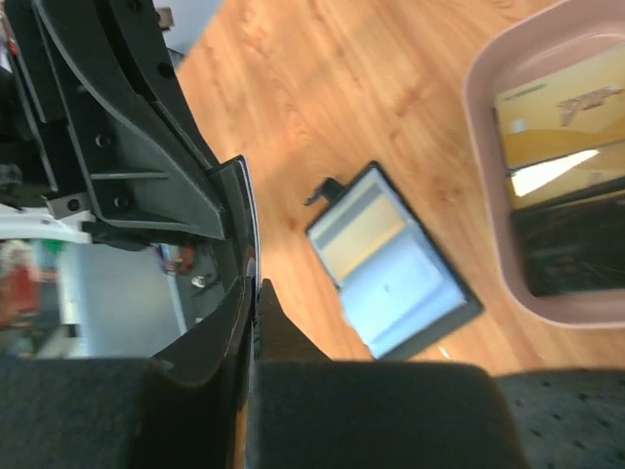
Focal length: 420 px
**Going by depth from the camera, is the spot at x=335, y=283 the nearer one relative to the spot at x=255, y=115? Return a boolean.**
True

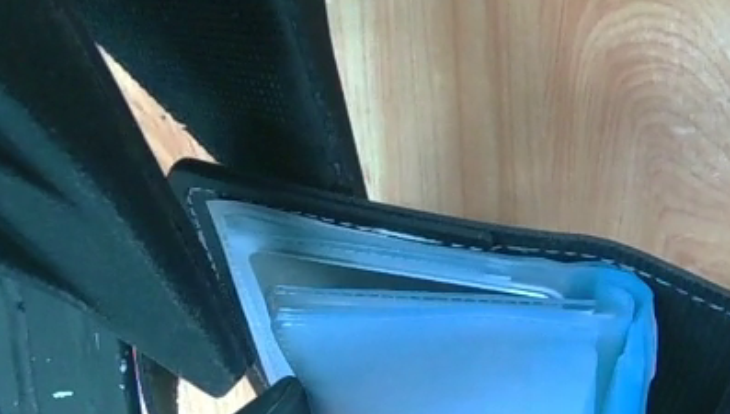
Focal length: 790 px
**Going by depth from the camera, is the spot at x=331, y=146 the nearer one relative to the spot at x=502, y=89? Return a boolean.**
True

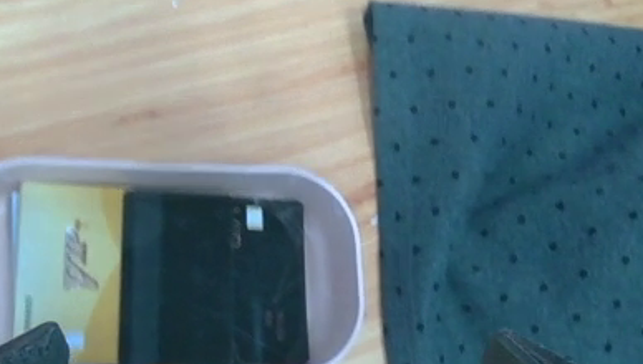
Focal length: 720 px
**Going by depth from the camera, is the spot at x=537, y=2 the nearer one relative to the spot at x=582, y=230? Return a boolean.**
False

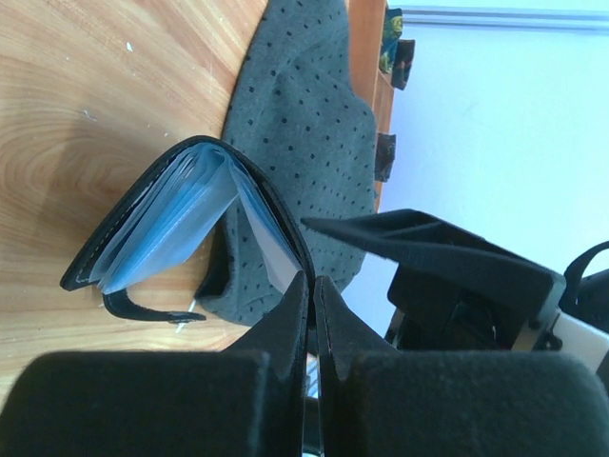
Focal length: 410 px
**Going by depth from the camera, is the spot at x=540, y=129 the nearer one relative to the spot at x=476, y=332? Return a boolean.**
False

